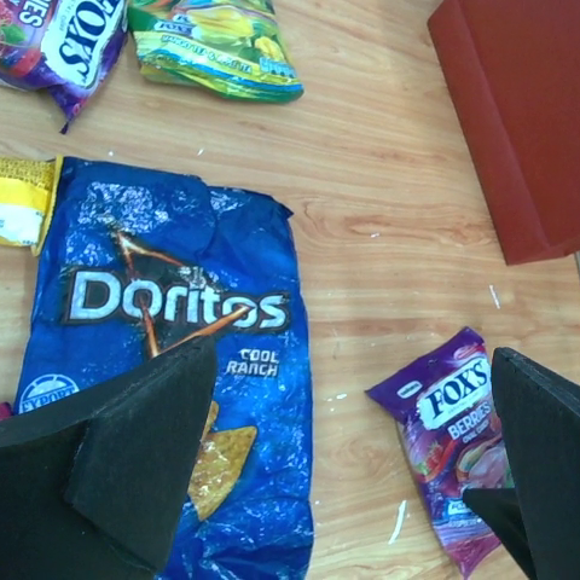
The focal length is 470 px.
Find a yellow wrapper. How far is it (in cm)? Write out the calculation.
Position in the image: (3, 199)
Edges: (8, 246), (11, 159)
Apparent size = √((11 − 8)² + (246 − 159)²) = 87 px
Real size ≈ 5.2 cm
Distance = focal length × real size ÷ apparent size = 470 × 5.2 ÷ 87 = 28.1 cm
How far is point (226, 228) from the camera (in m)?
0.340
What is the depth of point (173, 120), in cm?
36.0
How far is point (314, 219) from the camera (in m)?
0.405
